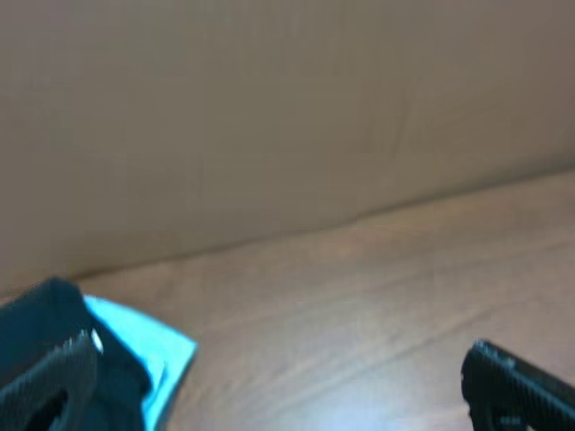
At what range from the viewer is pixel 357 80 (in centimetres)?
54.3

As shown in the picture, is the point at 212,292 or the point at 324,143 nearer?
the point at 324,143

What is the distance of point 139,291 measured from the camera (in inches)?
26.76

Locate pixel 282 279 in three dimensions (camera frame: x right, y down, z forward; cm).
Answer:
(-1.0, 11.4, 69.2)

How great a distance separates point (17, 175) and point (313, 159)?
16.56 inches

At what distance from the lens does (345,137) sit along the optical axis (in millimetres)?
615

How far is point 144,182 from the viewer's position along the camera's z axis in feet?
1.879

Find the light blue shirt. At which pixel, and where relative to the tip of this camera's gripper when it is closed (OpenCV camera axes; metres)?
[147,345], offset (-0.189, 0.144, 0.432)

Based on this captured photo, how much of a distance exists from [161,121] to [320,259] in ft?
1.227

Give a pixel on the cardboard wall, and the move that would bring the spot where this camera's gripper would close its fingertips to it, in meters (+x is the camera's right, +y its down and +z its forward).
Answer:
(255,120), offset (-0.043, -0.167, 0.449)

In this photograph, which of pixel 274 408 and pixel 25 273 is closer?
pixel 274 408

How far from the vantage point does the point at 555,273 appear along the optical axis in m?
0.689

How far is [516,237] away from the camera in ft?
2.453

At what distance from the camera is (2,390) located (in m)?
0.064

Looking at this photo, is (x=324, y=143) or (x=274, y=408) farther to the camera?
(x=324, y=143)

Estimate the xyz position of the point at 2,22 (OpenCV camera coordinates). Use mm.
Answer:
(-280, -190, 375)

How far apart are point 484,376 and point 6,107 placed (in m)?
0.531

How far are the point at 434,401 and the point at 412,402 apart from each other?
0.031m

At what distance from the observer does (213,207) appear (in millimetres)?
653
